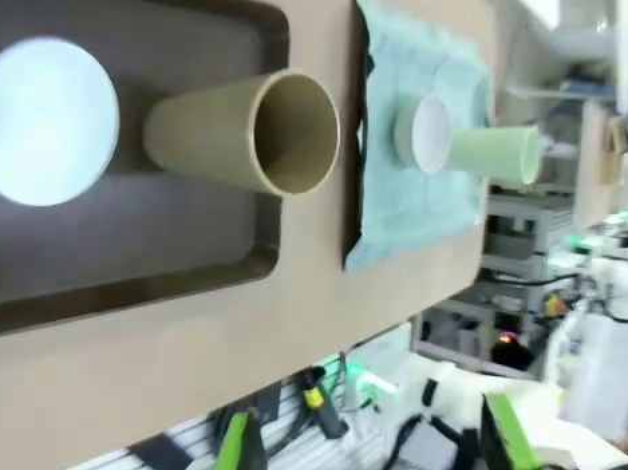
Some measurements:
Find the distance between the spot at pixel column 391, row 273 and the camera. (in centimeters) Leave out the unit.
75.5
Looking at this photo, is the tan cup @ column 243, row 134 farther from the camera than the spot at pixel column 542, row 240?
No
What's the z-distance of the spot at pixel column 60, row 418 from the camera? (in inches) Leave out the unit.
15.0
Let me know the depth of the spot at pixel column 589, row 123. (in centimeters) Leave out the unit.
187.6
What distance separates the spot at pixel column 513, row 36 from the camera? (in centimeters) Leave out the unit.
339.3
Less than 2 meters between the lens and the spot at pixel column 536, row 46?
No
